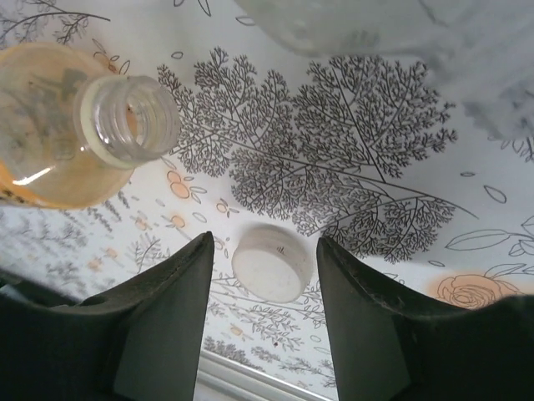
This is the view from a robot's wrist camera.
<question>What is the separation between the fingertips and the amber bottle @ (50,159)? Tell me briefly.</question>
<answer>approx 8.9 centimetres</answer>
